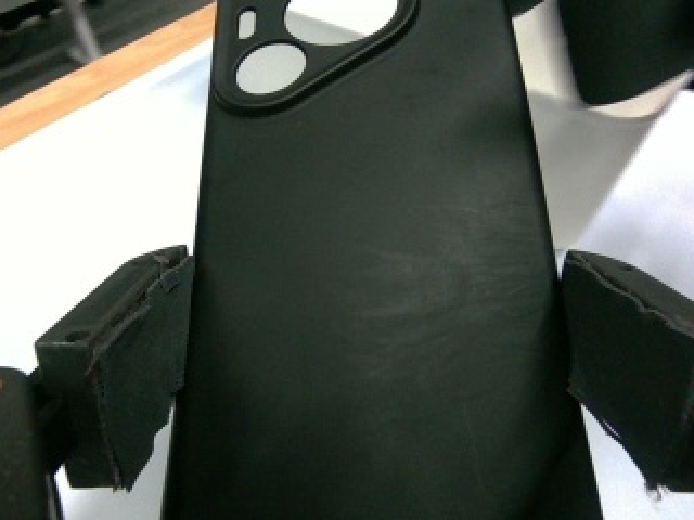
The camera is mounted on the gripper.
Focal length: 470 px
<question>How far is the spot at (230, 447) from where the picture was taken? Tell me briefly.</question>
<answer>It's about 8.8 cm away.</answer>
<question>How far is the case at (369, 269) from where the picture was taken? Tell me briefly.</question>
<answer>It's about 9.9 cm away.</answer>
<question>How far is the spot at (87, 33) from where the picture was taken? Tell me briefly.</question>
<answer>It's about 153.6 cm away.</answer>
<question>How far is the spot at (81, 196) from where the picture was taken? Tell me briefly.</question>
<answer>It's about 30.8 cm away.</answer>
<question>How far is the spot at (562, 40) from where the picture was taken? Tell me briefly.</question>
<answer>It's about 8.6 cm away.</answer>
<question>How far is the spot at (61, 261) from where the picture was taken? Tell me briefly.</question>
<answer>It's about 27.2 cm away.</answer>
